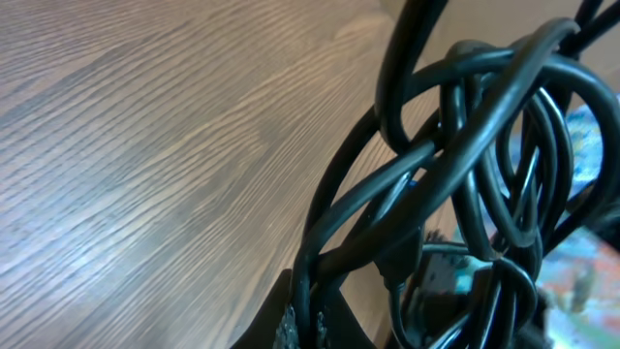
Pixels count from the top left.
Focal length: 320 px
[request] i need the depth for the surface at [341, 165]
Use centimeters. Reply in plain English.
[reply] Along the camera's viewing axis, the surface at [341, 165] is 9.1 centimeters out.
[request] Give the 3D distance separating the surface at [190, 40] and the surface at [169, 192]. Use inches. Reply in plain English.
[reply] Going straight from the surface at [190, 40] to the surface at [169, 192] covers 8.1 inches.
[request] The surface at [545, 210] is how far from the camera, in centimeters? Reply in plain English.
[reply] Measured from the camera, the surface at [545, 210] is 11.3 centimeters away.
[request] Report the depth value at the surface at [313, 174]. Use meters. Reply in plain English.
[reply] Looking through the camera, the surface at [313, 174] is about 0.442 meters away.
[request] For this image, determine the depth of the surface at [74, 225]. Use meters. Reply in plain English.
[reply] The range from the camera to the surface at [74, 225] is 0.267 meters.
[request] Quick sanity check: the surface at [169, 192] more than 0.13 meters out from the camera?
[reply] yes
